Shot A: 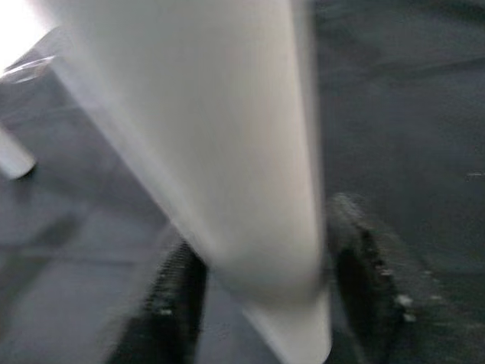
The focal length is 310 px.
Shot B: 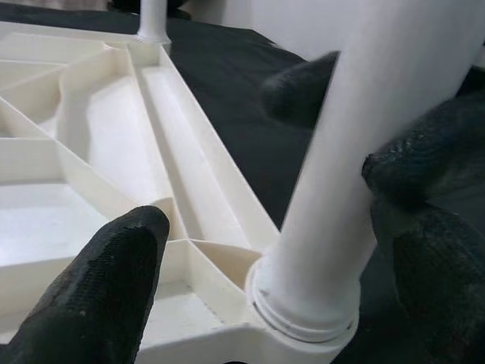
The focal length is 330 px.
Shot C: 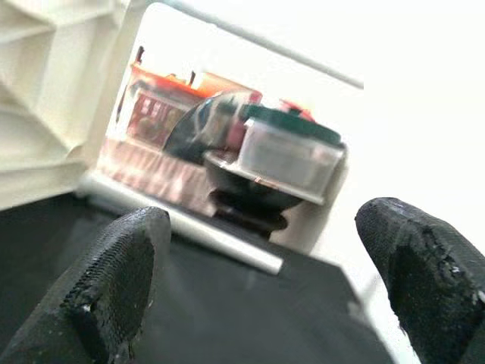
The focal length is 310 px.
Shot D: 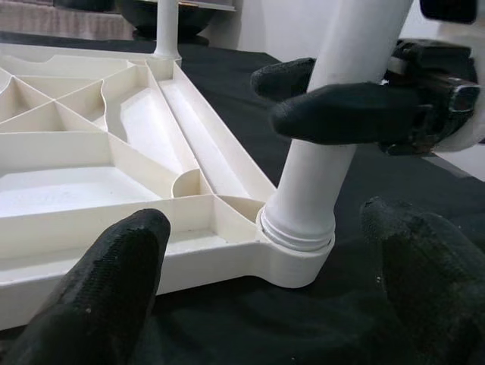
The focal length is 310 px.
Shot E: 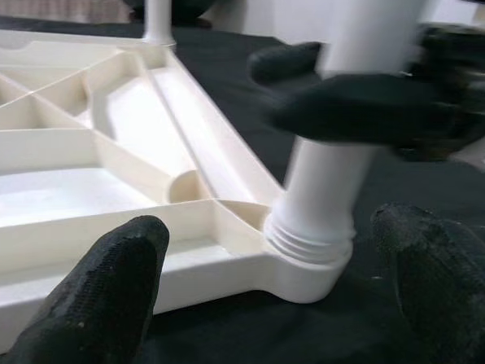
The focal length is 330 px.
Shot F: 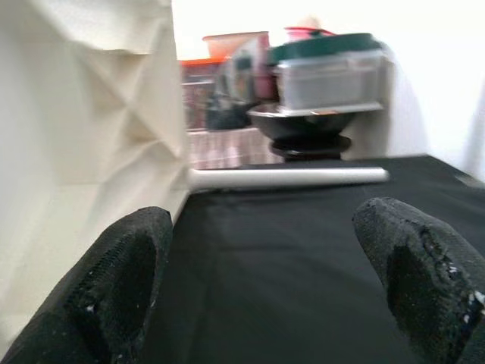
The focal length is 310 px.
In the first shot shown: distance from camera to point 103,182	268 mm
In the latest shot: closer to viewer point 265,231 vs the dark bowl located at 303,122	Point 265,231
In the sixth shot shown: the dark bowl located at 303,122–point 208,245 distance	678 mm
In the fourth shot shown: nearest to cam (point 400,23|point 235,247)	Point 400,23
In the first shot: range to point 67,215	250 mm
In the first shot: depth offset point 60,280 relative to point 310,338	105 mm
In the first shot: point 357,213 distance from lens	77 mm
